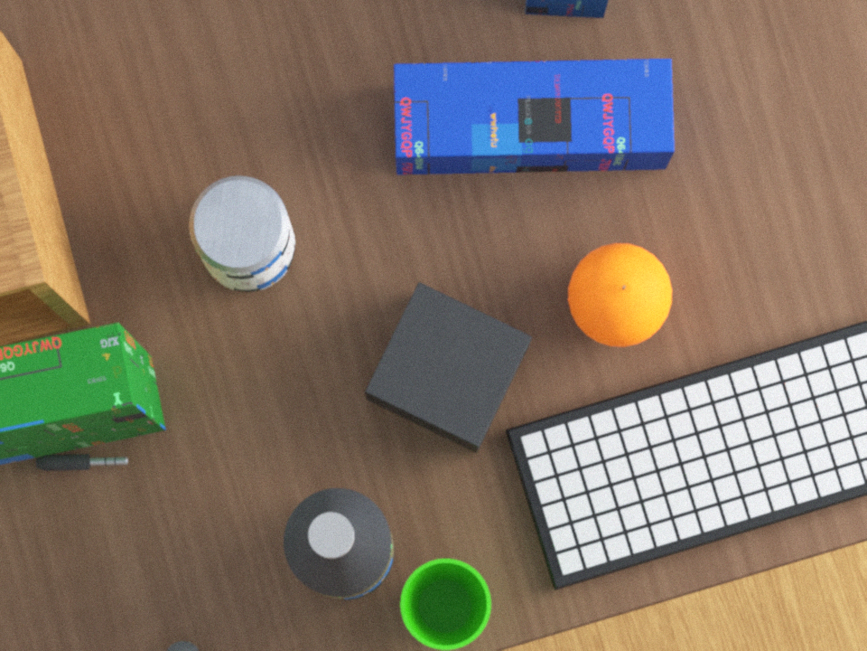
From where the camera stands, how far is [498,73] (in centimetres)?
197.1

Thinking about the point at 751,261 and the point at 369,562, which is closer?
the point at 369,562

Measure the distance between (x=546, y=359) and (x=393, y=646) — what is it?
0.25m

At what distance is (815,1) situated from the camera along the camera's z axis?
6.746 ft

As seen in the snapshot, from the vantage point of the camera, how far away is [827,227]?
2034mm

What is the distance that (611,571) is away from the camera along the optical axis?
1.99 m

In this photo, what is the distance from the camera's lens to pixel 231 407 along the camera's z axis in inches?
79.36

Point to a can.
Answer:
(242,233)

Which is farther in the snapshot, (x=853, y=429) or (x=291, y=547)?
(x=853, y=429)

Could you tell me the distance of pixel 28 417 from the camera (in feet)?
5.89

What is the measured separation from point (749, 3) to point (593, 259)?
0.847 feet

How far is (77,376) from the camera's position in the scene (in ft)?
5.90

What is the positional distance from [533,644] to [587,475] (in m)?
0.66

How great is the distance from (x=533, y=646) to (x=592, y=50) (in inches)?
31.08

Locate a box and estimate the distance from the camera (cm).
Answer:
(447, 367), 195.5 cm

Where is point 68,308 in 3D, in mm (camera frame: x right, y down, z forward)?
(-273, -12, 1923)

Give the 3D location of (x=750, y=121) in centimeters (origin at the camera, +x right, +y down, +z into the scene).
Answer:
(25.2, -16.2, 204.4)

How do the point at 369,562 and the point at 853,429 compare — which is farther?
the point at 853,429

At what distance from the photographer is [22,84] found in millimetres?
2002
